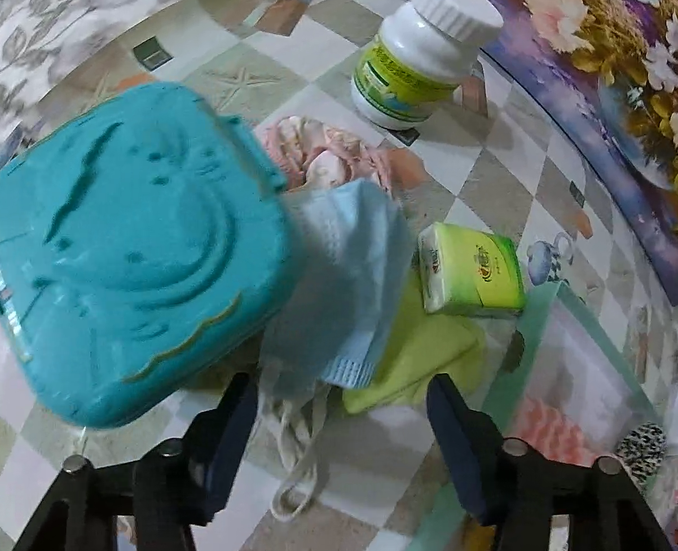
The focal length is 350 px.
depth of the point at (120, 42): 15cm.
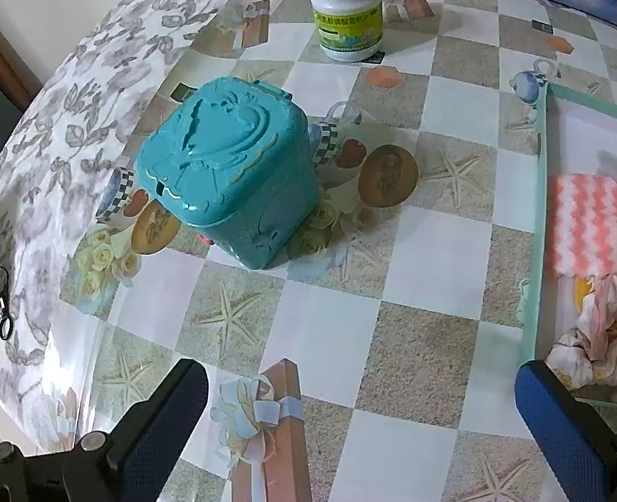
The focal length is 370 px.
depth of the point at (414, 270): 22cm.
